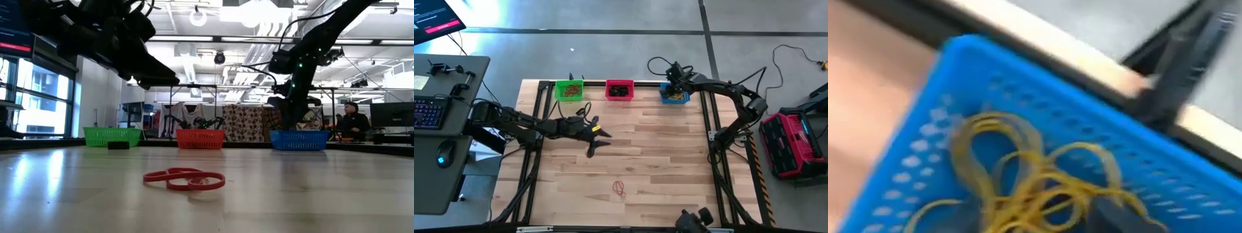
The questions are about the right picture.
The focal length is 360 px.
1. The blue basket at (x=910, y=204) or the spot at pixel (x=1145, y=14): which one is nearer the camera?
The blue basket at (x=910, y=204), it seems.
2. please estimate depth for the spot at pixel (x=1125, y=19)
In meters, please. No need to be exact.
Its depth is about 1.20 m.
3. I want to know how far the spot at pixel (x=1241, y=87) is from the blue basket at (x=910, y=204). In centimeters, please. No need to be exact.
Straight line: 131 cm.
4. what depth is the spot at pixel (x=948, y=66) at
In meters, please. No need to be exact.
Roughly 0.13 m from the viewpoint.
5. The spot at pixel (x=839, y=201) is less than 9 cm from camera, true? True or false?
False.
